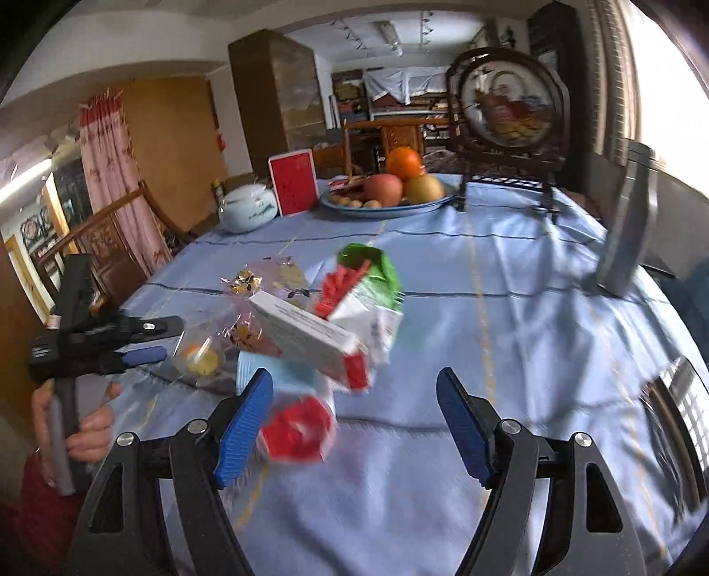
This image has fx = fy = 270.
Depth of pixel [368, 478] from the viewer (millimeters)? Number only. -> 156
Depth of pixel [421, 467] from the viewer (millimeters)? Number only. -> 157
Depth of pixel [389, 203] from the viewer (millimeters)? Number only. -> 513
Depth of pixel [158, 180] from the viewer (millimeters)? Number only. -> 1492
